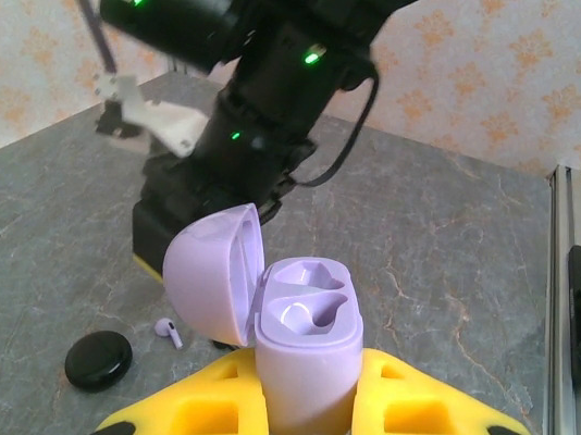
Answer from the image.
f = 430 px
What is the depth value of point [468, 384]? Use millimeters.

It's roughly 358 millimeters from the lens.

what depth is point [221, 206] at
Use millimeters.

Roughly 250 millimeters from the viewpoint.

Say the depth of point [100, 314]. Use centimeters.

About 39.0 centimeters.

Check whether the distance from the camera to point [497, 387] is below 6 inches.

nope

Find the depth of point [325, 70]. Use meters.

I'd say 0.217 meters.

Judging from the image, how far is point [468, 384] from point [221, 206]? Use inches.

I get 10.5 inches.

